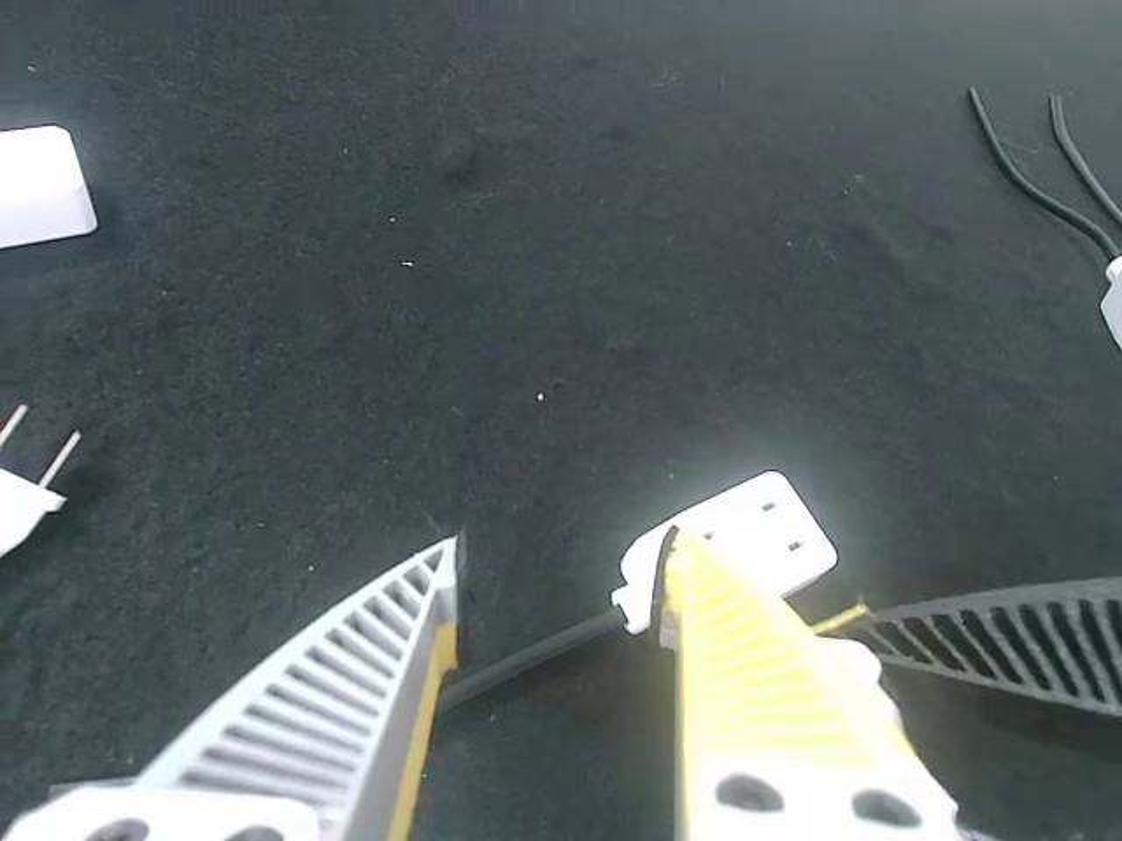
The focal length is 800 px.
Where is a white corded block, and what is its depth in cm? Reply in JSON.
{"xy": [44, 197], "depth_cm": 23.7}
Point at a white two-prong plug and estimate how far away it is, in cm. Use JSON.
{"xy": [25, 500], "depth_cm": 19.0}
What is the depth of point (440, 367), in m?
0.24
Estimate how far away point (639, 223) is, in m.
0.29
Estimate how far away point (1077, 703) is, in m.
0.11
